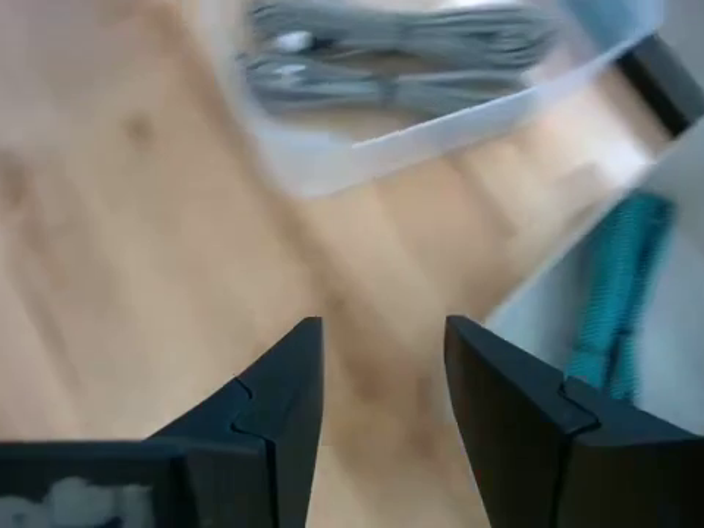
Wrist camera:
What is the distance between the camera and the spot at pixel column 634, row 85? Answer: 30.3cm.
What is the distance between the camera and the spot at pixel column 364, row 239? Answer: 25.6cm.
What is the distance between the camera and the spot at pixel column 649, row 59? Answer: 30.9cm.
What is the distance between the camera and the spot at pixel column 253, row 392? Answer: 7.1cm.
